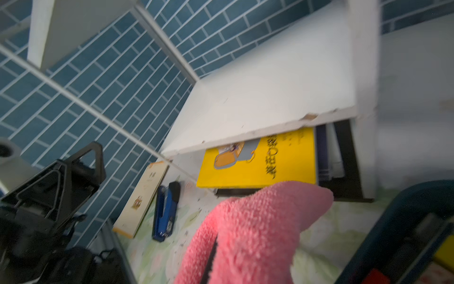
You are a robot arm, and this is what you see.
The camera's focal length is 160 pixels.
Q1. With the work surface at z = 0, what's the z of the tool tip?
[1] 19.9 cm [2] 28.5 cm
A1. 1

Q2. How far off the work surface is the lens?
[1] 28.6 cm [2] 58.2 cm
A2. 1

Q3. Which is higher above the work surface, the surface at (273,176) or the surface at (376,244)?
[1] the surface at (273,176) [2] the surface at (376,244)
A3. 1

